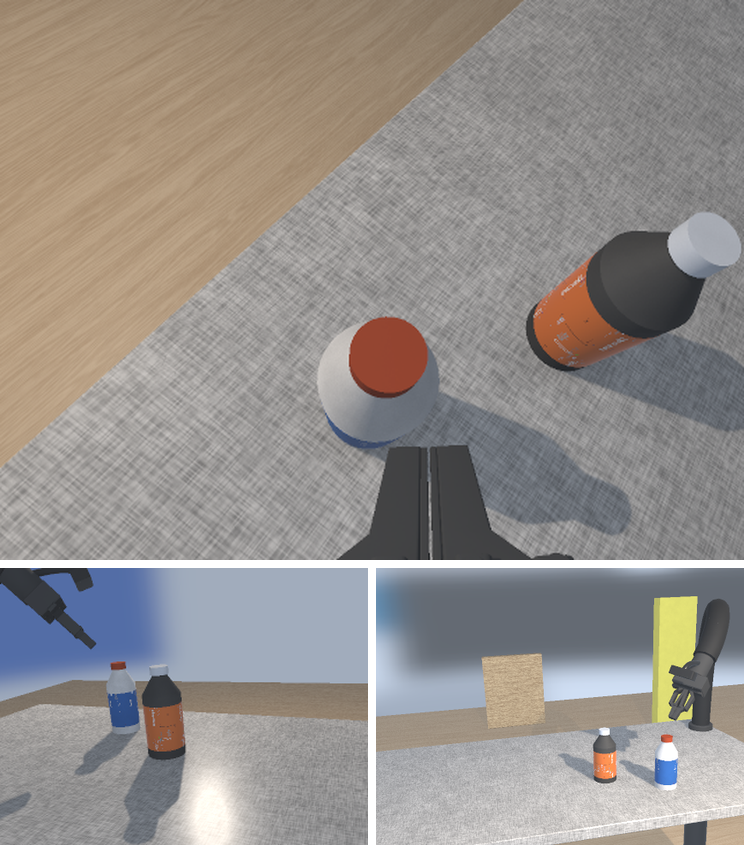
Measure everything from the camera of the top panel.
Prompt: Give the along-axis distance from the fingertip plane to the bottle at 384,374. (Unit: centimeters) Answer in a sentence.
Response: In the gripper's forward direction, the gap from the tips to the bottle at 384,374 measures 4.9 centimeters.

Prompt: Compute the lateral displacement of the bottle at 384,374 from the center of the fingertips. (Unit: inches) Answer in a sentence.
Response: Relative to the jaws, the side-to-side position of the bottle at 384,374 is 0.6 inches left.

